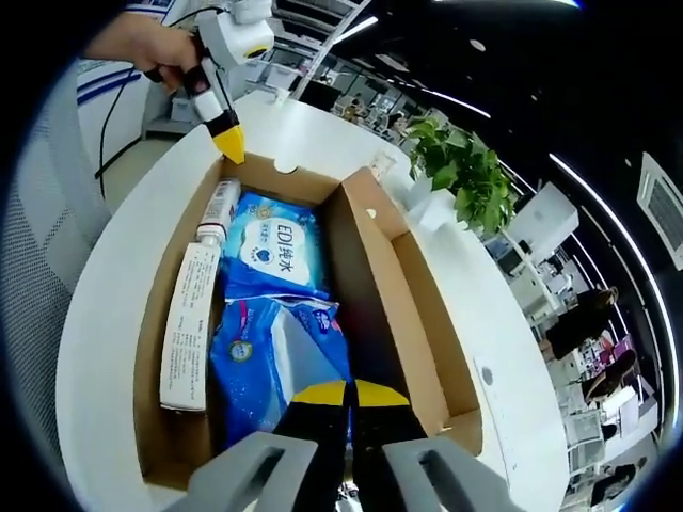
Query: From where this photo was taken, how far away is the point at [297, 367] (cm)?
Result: 14.2 cm.
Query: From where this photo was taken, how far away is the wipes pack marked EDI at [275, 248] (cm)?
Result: 22.6 cm.
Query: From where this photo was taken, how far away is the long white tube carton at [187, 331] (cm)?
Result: 10.4 cm.
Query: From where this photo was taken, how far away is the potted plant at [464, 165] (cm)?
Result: 45.1 cm.
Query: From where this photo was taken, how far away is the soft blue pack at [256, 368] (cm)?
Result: 13.4 cm.
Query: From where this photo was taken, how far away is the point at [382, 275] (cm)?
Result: 22.0 cm.
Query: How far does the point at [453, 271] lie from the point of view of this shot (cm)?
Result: 52.7 cm.
